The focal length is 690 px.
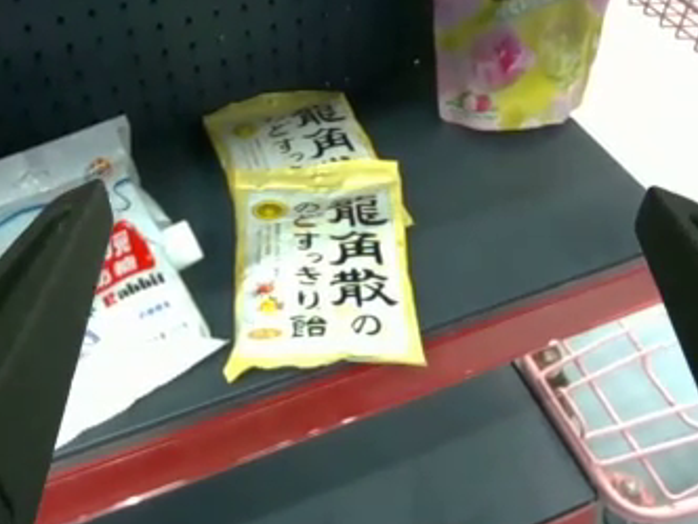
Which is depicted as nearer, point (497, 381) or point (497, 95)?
point (497, 95)

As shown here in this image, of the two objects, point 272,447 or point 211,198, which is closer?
point 272,447

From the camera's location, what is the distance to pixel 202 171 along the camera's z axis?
1.912ft

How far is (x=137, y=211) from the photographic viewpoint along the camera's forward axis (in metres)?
0.493

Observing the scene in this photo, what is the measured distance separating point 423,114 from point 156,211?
0.867 feet

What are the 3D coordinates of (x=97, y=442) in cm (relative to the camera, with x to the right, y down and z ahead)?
(-15.8, 11.3, 42.8)

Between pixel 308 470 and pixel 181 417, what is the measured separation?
1.336ft

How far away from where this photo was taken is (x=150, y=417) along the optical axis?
1.437 feet

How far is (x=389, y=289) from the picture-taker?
18.87 inches

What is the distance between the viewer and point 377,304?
47.1cm

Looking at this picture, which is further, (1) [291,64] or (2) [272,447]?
(1) [291,64]

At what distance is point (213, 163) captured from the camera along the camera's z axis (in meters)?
0.591

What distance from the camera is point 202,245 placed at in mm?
527

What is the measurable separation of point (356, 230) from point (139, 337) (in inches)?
6.83

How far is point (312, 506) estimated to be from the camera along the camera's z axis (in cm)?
79.3

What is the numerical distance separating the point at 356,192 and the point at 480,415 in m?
0.432

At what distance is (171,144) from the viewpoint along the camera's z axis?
23.97 inches

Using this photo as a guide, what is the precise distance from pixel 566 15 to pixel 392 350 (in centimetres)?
33.9

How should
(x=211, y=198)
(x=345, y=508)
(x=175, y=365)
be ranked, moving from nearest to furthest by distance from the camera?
(x=175, y=365), (x=211, y=198), (x=345, y=508)

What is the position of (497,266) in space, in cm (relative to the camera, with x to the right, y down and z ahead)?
(11.2, 0.3, 52.7)

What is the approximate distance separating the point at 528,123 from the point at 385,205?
0.582 feet

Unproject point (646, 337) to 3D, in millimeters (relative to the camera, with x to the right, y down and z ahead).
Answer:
(457, 117, 1078)

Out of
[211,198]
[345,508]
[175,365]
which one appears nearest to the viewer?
[175,365]
